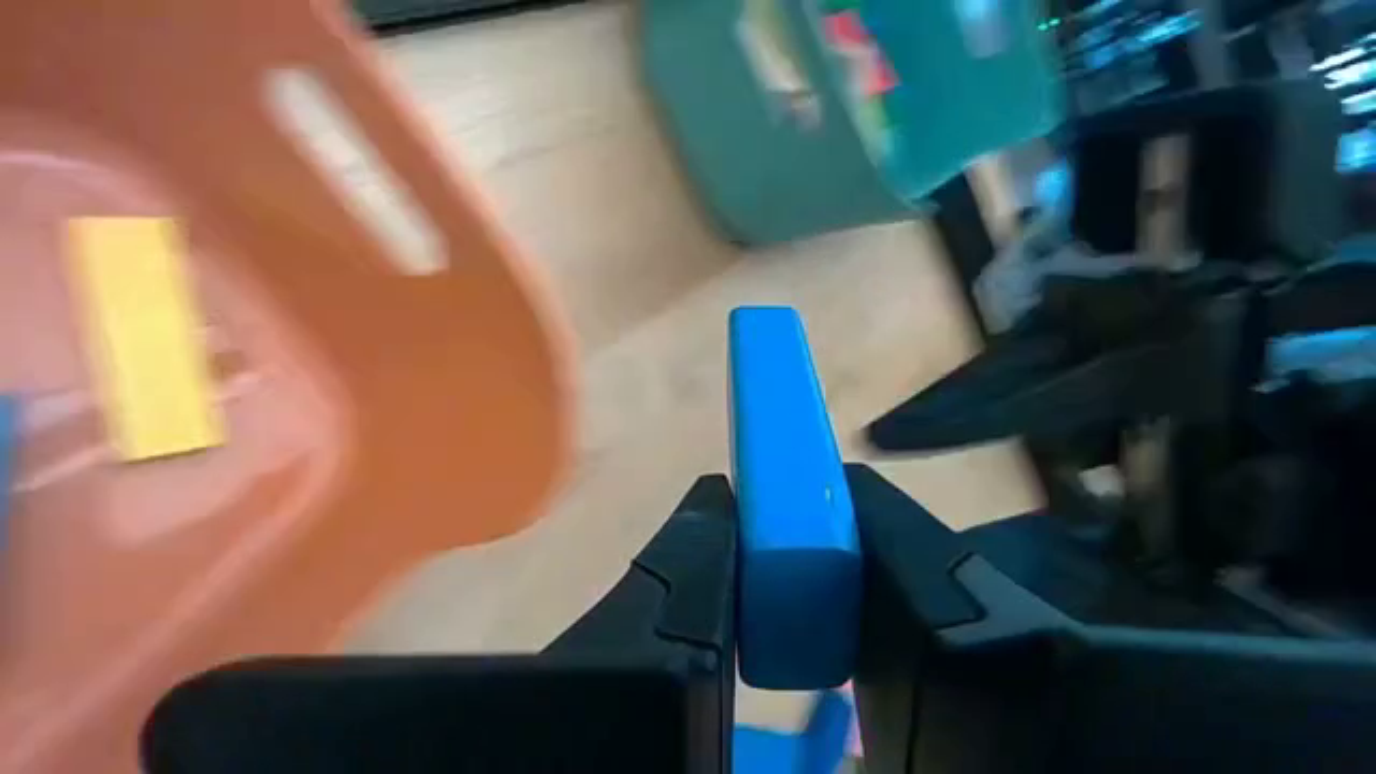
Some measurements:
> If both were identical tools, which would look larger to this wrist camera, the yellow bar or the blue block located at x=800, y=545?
the blue block
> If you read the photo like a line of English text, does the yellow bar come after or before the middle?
before
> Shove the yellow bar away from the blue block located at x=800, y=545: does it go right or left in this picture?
left
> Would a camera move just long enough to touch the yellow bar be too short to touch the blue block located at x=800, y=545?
no
